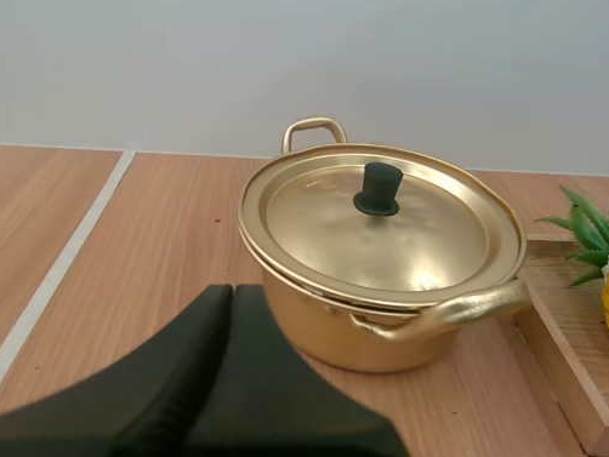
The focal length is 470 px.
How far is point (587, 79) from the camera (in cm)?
45.2
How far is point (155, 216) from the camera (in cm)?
39.9
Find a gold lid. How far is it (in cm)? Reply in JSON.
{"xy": [454, 240], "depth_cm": 26.9}
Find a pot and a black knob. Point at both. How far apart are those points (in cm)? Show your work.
Pot: pixel (383, 249), depth ≈ 25.5 cm
Black knob: pixel (376, 200), depth ≈ 27.6 cm
Difference in the image plane ≈ 2.6 cm
Depth difference = 27.6 - 25.5 = 2.1 cm
Total distance = √(difference in the image plane² + depth difference²) = √(2.6² + 2.1²) = 3.3 cm
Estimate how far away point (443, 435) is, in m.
0.242
